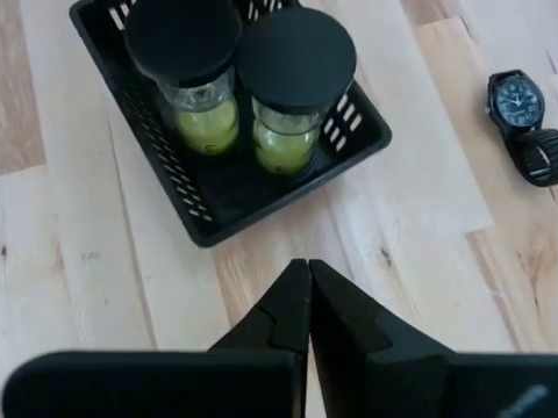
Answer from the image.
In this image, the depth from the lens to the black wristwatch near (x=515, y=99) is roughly 24.2 cm.
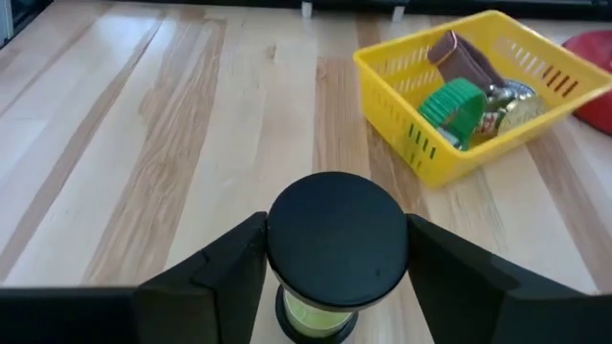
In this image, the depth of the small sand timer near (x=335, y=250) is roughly 9.1 cm.
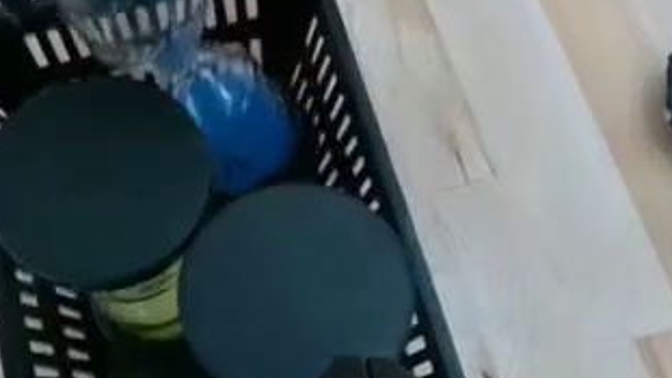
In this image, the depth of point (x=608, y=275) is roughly 24.9 cm.
